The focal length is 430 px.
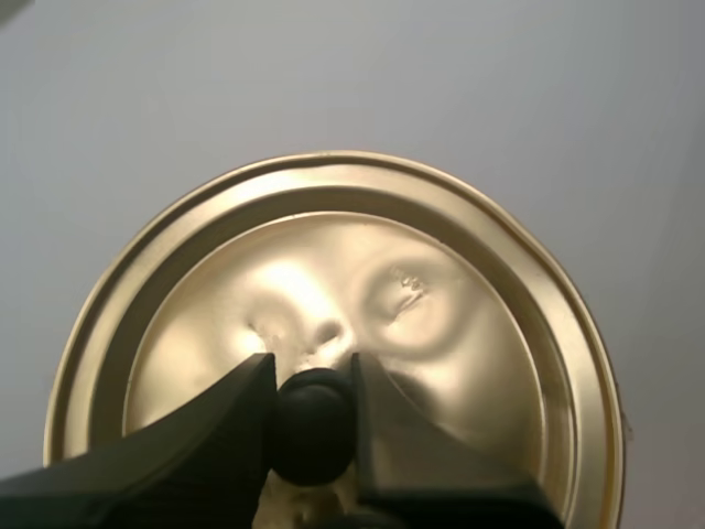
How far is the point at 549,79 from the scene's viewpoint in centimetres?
27.3

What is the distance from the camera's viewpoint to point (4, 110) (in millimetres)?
252

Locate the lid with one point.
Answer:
(386, 299)

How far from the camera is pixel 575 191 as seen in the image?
0.876 ft

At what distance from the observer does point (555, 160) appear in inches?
10.55

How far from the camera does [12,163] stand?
246 mm

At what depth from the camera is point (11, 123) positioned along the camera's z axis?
0.821 ft
